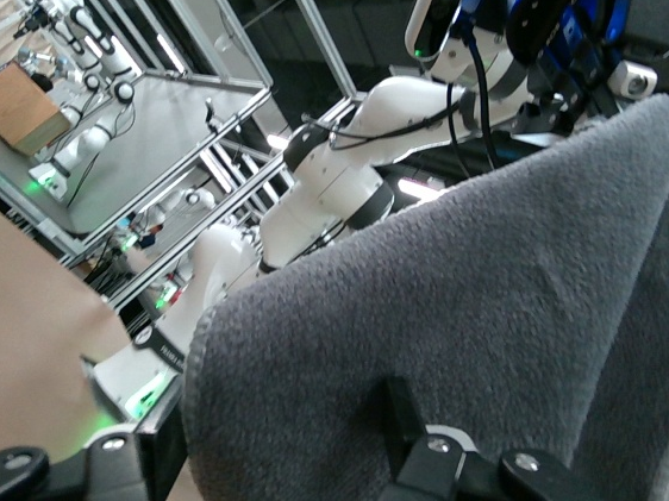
L/R of the grey towel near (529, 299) w.r.t. gripper: right
